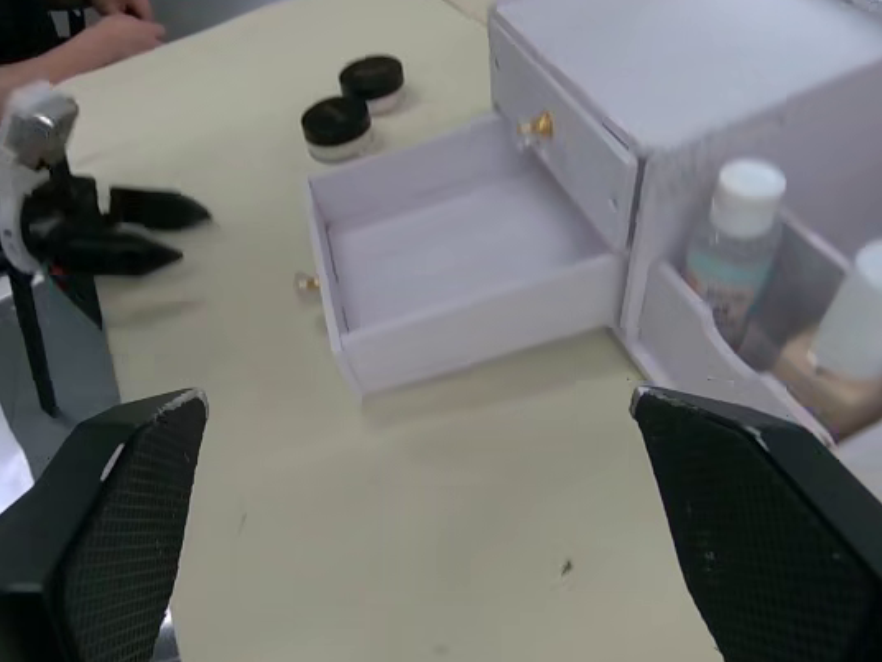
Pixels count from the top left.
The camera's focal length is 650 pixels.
When the gold knob near (x=542, y=127) is moved to the white cap near (x=751, y=188), does it go right or left in the photo?
Answer: right
Which side of the gold knob near (x=542, y=127) is the beige bottle near (x=835, y=366) on in the image, left or right?
Answer: right
in the frame, does the compact near (x=338, y=124) sit left or right of the gold knob near (x=542, y=127)?
Answer: left
Taking the gold knob near (x=542, y=127) as the reference, is the compact near (x=338, y=124) closer or farther from the camera's point of view?
Answer: farther
